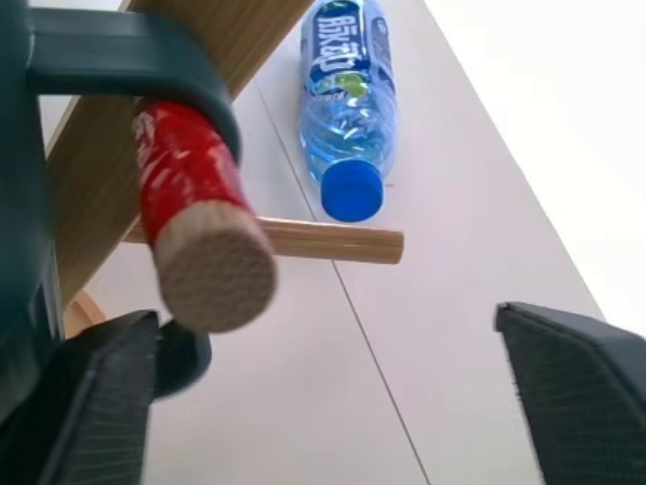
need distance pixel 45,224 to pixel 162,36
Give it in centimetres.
3
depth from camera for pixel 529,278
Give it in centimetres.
47
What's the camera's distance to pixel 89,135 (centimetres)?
10
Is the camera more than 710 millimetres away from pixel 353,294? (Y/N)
N
